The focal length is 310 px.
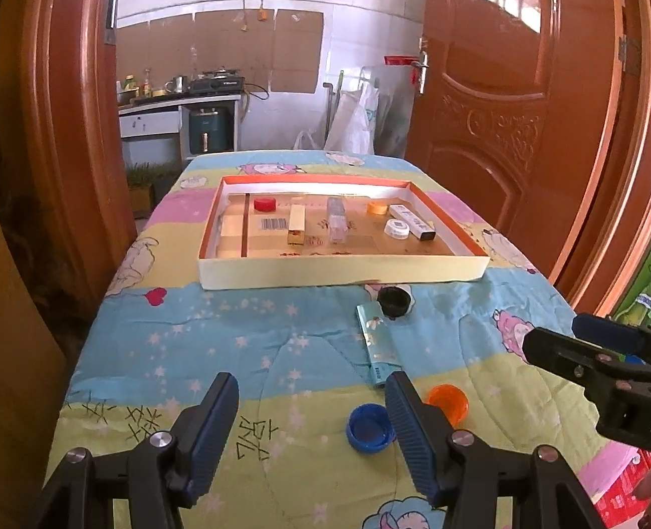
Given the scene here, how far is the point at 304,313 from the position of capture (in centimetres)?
25.2

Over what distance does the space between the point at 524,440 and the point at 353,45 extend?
2404mm

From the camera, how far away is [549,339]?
11.6cm

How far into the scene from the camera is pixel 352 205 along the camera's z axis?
44.1 centimetres

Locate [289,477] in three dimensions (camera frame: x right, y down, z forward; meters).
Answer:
(-0.019, 0.116, 0.139)

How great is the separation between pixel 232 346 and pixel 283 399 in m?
0.058

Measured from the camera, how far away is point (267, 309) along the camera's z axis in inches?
9.88

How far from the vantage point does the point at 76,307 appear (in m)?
0.203

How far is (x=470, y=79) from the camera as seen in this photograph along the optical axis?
0.765 meters

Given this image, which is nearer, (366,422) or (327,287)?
(366,422)

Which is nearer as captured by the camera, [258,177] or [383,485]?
[383,485]

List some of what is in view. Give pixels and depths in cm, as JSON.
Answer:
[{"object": "cartoon-print quilt", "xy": [266, 338], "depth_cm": 22.4}, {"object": "gold box", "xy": [296, 223], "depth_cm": 33.6}, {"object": "blue cap", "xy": [369, 426], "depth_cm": 16.6}, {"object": "shallow cardboard tray", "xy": [342, 274], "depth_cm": 28.0}, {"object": "kitchen counter", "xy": [176, 101], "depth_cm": 137.7}, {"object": "white-black box", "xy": [412, 221], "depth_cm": 39.4}]

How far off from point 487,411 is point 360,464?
106mm

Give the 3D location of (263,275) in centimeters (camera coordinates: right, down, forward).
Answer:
(-5.3, 0.9, 26.4)

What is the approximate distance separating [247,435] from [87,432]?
10.9 cm

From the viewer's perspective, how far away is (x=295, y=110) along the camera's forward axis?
78.48 inches

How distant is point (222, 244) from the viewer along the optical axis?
32.2 centimetres

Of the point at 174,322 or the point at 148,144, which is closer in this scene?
the point at 174,322
